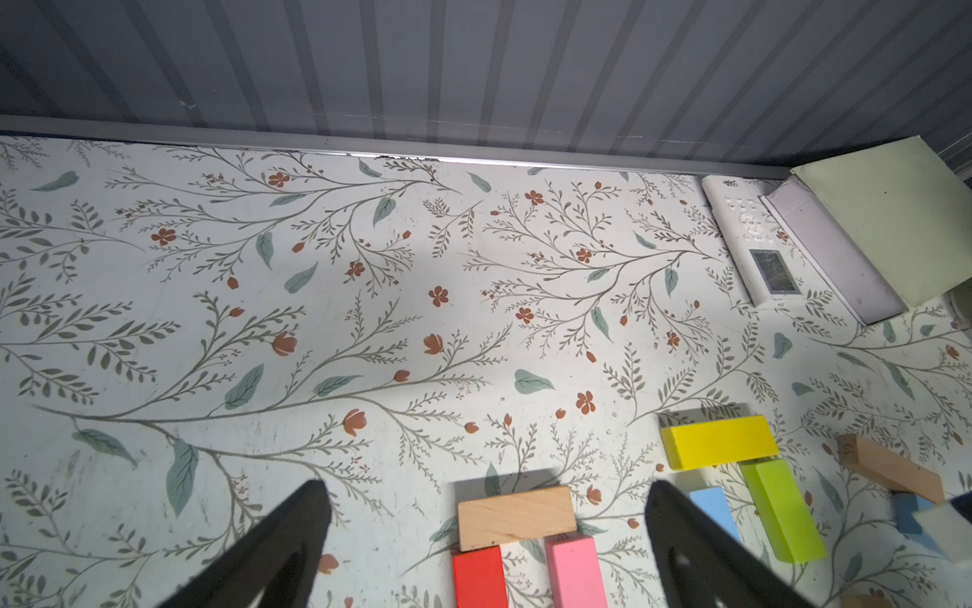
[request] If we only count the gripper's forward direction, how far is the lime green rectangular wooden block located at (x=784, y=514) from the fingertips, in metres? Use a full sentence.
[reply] Depth-wise, along the approach, the lime green rectangular wooden block located at (x=784, y=514) lies in front of the fingers by 0.093m.
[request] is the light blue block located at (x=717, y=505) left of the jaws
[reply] No.
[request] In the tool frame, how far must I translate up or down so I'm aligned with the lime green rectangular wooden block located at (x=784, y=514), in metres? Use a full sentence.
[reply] The TCP, moving up or down in the gripper's own frame to center on the lime green rectangular wooden block located at (x=784, y=514), needs to go 0.152m down.
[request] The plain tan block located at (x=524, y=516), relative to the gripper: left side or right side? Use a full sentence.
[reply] The lateral correction needed for the plain tan block located at (x=524, y=516) is to the right.
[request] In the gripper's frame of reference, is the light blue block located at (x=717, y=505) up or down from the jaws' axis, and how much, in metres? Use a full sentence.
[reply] For the arm to point straight at the light blue block located at (x=717, y=505), its up/down shift in the gripper's own frame is 0.140m down.
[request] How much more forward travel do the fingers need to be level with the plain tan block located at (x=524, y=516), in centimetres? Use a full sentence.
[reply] The forward distance from the fingertips along the gripper's axis to the plain tan block located at (x=524, y=516) is 7.3cm.
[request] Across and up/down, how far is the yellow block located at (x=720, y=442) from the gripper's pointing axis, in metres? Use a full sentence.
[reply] To center the yellow block located at (x=720, y=442) on the tool axis, the gripper moves 0.181m right and 0.120m down.
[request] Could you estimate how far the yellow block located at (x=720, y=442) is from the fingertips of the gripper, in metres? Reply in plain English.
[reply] Straight-line range from the fingertips to the yellow block located at (x=720, y=442): 0.251m.
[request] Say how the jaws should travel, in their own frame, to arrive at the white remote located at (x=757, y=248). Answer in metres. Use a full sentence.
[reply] In the gripper's own frame, the offset from the fingertips to the white remote located at (x=757, y=248) is 0.284m right, 0.025m down and 0.279m forward.
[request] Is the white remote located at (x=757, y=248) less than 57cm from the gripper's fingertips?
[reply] Yes.
